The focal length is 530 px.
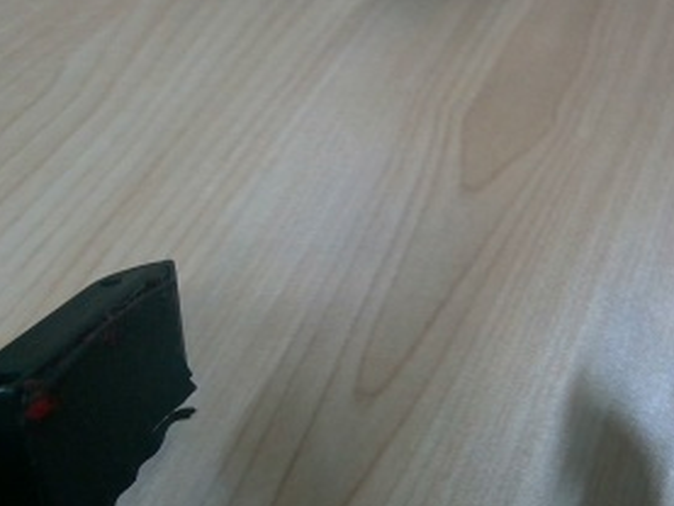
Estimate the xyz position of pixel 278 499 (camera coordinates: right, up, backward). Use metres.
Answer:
(-0.011, -0.048, -0.102)

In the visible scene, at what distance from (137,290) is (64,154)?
0.314 feet

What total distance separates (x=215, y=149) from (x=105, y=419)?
0.095 m

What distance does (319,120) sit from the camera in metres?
0.150

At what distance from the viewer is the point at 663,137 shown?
0.442ft

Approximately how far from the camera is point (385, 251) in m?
0.126

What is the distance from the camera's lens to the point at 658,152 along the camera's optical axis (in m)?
0.133

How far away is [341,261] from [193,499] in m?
0.059

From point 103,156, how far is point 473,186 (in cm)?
10.0

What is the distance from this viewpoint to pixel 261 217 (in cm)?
13.5

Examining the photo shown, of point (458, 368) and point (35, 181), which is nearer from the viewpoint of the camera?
point (458, 368)

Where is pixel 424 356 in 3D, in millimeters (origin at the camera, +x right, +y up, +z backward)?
(19, -22, -113)

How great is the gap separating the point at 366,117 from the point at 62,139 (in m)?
0.086

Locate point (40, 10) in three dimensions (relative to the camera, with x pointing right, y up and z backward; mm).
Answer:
(-98, 81, -187)

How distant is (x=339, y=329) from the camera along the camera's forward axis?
118 mm

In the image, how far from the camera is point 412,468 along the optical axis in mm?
102

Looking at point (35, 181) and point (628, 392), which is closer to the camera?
point (628, 392)

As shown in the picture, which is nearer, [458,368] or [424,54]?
[458,368]

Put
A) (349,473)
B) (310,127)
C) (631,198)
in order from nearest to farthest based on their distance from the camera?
(349,473) → (631,198) → (310,127)

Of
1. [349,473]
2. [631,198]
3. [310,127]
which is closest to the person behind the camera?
[349,473]

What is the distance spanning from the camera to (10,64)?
6.88 inches

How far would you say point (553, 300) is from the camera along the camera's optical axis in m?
0.115

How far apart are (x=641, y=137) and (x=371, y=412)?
4.02 inches
